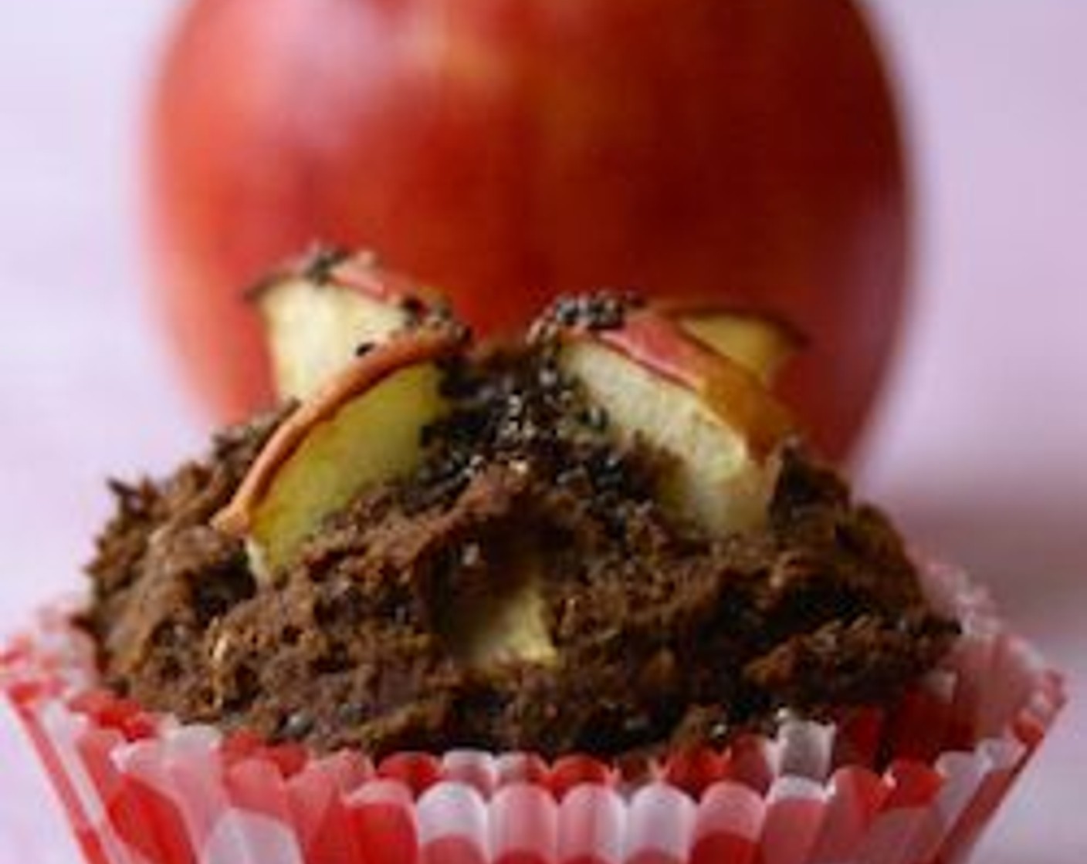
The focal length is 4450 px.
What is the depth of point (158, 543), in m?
0.325
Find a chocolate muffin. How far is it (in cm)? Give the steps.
Location: (514, 581)
Opposite edges: (97, 587), (912, 574)
Apparent size = √((912 − 97)² + (587 − 574)²) = 815 px
Actual size ≈ 5.7 cm
Depth = focal length × actual size ÷ apparent size = 4450 × 5.7 ÷ 815 = 31.1 cm
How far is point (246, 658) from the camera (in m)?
0.309
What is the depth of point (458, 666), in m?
0.304
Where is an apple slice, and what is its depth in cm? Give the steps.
Location: (340, 444)
Opposite edges: (247, 542), (458, 327)
Apparent size = √((458 − 247)² + (542 − 327)²) = 301 px
Actual size ≈ 2.1 cm
Depth = focal length × actual size ÷ apparent size = 4450 × 2.1 ÷ 301 = 31.0 cm
